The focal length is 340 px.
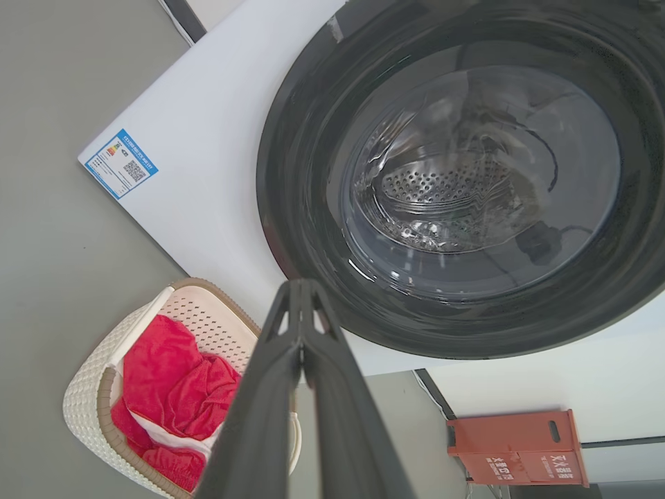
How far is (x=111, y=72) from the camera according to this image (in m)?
0.647

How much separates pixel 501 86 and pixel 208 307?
48.4cm

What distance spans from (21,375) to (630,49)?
746 millimetres

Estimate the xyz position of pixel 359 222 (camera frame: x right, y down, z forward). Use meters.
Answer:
(0.039, -0.041, 0.528)

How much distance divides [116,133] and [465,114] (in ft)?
1.640

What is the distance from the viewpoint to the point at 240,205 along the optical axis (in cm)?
54.3

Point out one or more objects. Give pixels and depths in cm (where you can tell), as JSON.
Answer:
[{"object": "laundry basket", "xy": [91, 394], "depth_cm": 35.9}, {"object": "orange box", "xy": [514, 454]}]

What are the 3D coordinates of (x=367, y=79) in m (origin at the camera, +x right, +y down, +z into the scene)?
(0.039, -0.193, 0.399)

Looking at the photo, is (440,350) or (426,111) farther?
(440,350)

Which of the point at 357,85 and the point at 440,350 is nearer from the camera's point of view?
the point at 357,85

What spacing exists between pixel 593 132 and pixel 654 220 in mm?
128

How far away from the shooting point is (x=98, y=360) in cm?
39.4

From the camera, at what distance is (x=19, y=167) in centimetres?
45.3

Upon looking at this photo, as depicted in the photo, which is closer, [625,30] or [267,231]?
[625,30]

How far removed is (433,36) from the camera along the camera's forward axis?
0.358m

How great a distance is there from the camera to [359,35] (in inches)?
14.59

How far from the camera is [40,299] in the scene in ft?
1.398

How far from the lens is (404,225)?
0.537m
